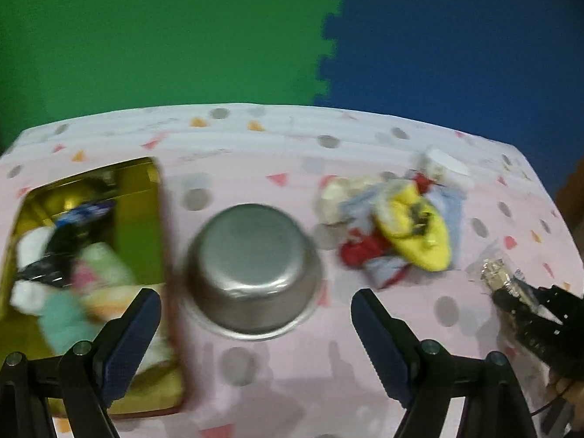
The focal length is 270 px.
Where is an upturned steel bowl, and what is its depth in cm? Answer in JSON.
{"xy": [254, 267], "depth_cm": 19.5}
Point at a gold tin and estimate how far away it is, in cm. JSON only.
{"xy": [135, 223], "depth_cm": 26.4}
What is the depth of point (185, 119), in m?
0.391
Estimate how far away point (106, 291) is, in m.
0.162
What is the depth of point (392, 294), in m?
0.222
